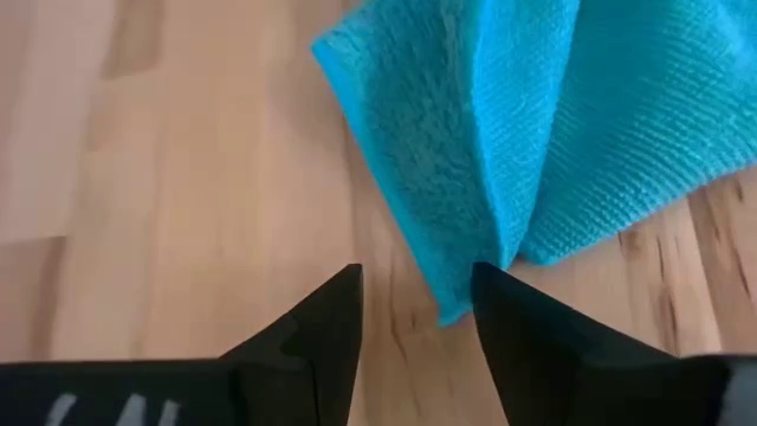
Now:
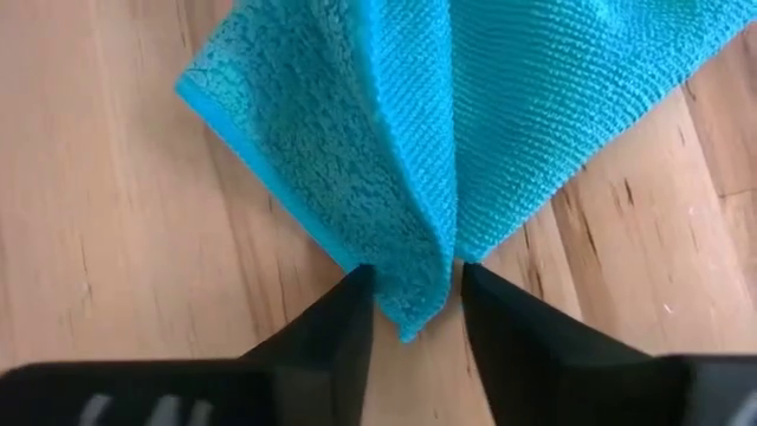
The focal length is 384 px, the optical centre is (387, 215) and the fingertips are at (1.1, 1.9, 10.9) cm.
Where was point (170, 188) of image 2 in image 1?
[302, 169]
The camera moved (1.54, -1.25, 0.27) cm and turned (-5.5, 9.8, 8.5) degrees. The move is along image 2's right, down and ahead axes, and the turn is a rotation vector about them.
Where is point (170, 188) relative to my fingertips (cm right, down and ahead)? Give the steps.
Match in image 1: (302, 169)
Lens distortion: small
With the camera's turn undone = (302, 169) rotated by (5.5, -9.8, -8.5) degrees = (219, 147)
Shift in x = 219 − 170 = 49 px
Pixels from centre = 219 − 387 = -168 px
Depth = (focal length × move right − pixels from centre × move ahead) ÷ shift = (384 × 1.54 − (-168) × 0.27) ÷ 49 = (591.36 − (-45.36)) ÷ 49 = 636.72 ÷ 49 = 13.0 cm
Right of the camera = (x − centre x) × depth ÷ focal length = (170 − 387) × 13.0 ÷ 384 = -7.3 cm
Down from the camera = (y − centre y) × depth ÷ focal length = (188 − 215) × 13.0 ÷ 384 = -0.9 cm
From the fingertips = (right, down, depth) − fingertips = (-7.3, -0.9, 13.0) − (1.1, 1.9, 10.9) = (-8.4, -2.8, 2.1) cm
If I closed now, would that point be between the fingertips? no
